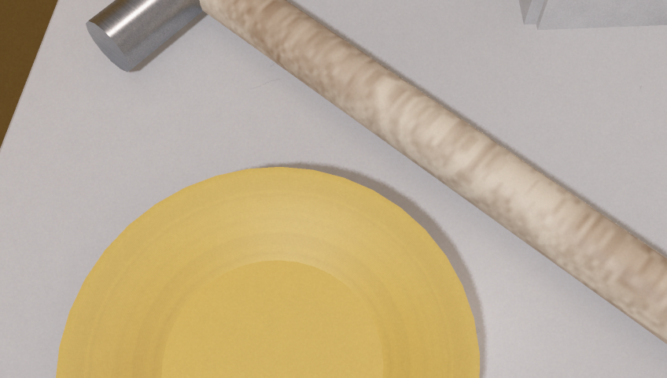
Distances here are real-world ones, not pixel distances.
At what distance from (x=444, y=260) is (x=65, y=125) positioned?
0.17 meters

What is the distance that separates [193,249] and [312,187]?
50mm

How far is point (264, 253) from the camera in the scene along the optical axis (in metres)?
0.28

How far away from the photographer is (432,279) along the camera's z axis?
25.8cm

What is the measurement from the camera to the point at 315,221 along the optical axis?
27.5 cm

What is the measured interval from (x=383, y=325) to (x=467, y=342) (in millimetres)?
33

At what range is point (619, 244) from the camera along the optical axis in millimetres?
255

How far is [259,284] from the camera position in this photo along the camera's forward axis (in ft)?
0.90

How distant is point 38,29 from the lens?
0.79 meters

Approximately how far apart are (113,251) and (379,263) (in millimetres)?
97

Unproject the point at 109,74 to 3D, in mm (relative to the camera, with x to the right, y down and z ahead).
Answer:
(-100, -51, 324)

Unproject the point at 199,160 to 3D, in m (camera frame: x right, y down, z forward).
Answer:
(-0.056, -0.012, 0.303)

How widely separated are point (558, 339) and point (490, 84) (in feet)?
0.38

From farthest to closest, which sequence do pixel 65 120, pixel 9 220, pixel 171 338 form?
pixel 65 120 > pixel 9 220 > pixel 171 338

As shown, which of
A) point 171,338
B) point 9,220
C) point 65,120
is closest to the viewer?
point 171,338

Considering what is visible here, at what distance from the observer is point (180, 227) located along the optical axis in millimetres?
271

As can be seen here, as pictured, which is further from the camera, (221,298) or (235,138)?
(235,138)

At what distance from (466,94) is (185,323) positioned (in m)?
0.15

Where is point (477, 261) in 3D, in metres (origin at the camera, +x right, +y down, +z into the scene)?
(0.056, 0.028, 0.280)

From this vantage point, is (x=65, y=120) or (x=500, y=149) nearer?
(x=500, y=149)

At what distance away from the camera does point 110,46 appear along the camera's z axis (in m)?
0.31

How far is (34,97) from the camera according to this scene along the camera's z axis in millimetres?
319

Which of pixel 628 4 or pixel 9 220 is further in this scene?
pixel 628 4
